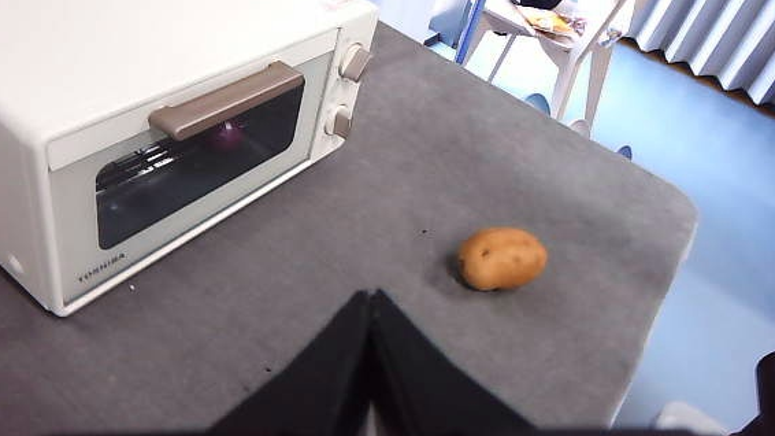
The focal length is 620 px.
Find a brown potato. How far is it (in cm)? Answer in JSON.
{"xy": [501, 257], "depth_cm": 61.1}
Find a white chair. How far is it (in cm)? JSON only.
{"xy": [593, 7], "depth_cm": 191.7}
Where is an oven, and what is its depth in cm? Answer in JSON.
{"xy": [126, 22], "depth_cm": 48.3}
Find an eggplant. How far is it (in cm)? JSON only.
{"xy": [223, 136], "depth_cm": 53.1}
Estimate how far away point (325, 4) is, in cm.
58.5
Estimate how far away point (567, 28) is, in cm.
196.3
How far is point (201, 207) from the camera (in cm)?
56.2
